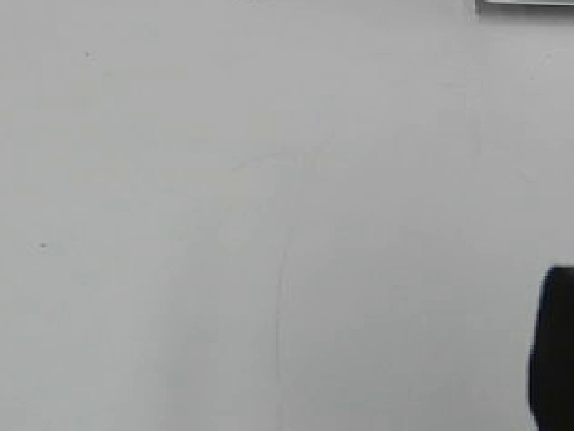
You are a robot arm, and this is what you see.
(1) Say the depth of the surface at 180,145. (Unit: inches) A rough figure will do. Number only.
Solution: 18
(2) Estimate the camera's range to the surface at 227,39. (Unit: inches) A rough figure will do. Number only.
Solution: 20
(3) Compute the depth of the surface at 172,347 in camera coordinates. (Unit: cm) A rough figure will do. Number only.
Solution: 40
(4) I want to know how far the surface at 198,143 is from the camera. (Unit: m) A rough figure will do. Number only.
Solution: 0.46
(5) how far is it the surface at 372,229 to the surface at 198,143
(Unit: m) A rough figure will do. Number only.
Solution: 0.10
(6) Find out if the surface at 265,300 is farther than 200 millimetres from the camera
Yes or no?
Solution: yes
